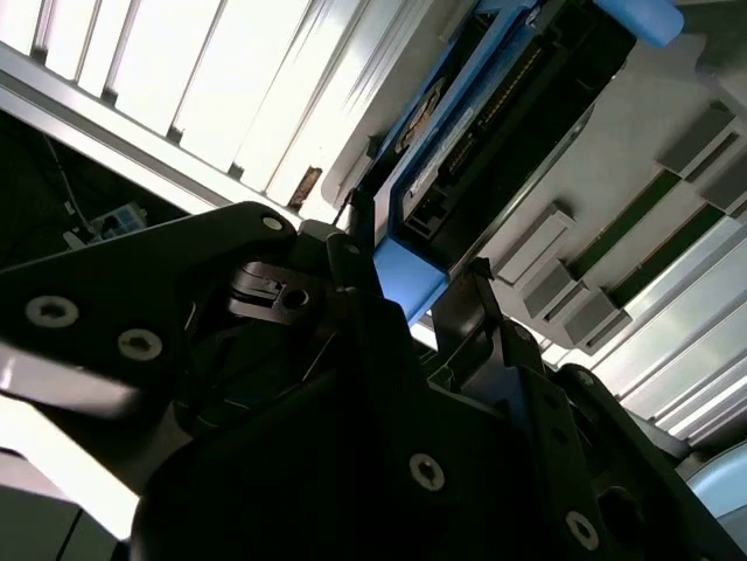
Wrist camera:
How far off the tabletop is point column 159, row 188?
0 mm.
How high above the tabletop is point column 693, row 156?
28 mm.
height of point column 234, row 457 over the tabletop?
228 mm.
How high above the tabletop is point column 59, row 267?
210 mm.
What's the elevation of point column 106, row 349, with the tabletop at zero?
221 mm.
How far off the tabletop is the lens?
269 mm.
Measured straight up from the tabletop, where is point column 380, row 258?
157 mm.
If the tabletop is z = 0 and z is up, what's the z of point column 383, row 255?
157 mm.
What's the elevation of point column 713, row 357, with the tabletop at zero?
0 mm.
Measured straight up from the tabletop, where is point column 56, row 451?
229 mm.
